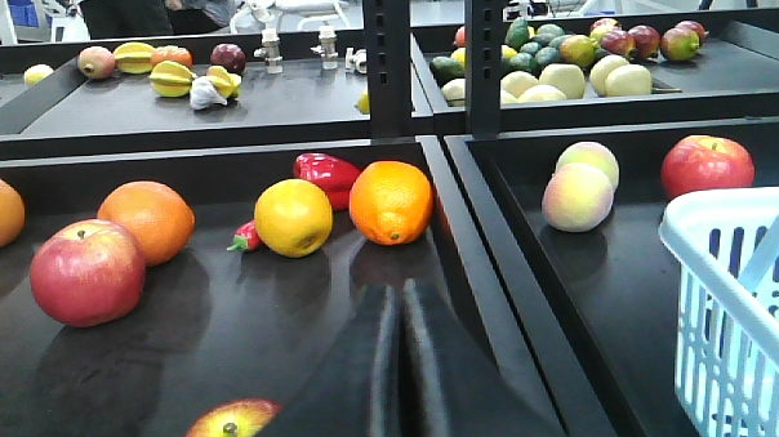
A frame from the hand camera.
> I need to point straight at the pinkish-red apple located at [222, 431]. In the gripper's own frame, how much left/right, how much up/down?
Shift 9.6 cm to the left and 20.3 cm down.
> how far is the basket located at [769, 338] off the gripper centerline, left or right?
Approximately 18.4 cm to the right.
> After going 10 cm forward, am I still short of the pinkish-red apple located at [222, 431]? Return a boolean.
True
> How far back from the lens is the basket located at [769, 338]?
About 31.1 cm.
